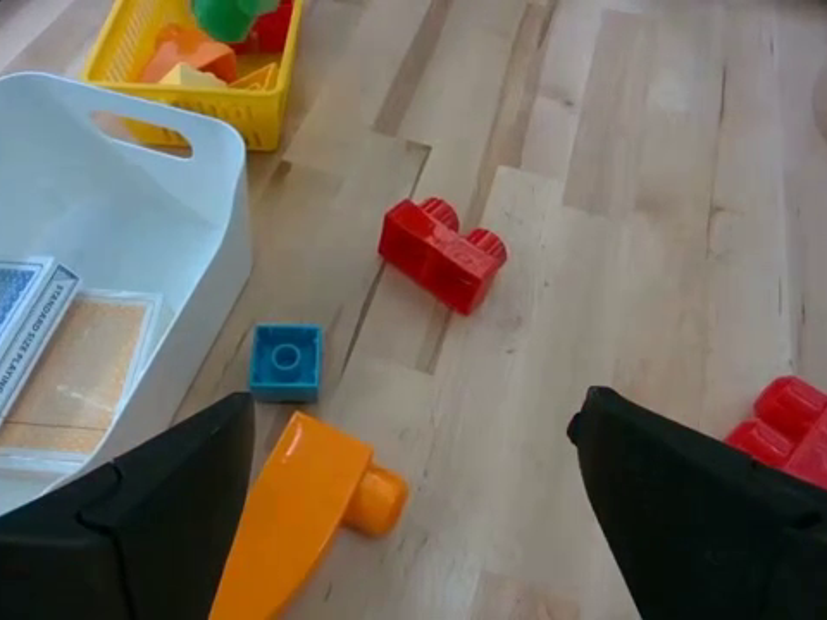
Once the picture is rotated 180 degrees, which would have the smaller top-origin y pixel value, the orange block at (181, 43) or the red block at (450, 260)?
the red block
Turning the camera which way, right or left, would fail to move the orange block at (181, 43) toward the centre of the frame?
right
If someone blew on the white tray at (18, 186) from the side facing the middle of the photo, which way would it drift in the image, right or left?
left
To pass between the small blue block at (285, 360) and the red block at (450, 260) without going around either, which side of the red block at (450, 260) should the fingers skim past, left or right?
left
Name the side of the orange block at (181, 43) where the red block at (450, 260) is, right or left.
right
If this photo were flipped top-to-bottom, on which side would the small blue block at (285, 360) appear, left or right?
left
